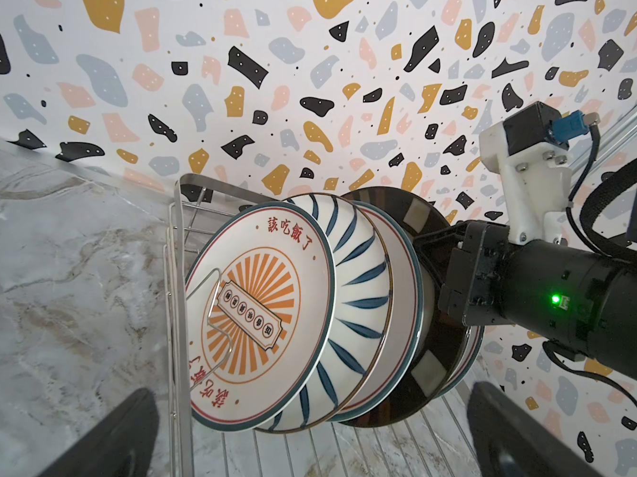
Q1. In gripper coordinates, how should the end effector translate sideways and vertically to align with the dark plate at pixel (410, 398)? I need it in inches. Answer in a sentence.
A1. Go 3.4 in right and 6.1 in down.

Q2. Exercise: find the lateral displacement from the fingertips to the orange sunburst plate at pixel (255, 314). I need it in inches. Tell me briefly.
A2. About 1.9 in left, I think.

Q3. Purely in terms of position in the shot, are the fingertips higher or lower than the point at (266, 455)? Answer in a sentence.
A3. The fingertips are higher in the shot.

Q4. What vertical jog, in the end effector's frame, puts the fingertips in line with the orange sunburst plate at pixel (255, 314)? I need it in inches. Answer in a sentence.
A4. Move the gripper 4.2 in down.

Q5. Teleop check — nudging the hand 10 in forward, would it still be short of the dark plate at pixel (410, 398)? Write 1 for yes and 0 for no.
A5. 0

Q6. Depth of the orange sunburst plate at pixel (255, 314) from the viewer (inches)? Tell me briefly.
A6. Maybe 11.2 in.

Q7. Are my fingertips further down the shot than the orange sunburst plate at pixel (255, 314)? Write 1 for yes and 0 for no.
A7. 1.

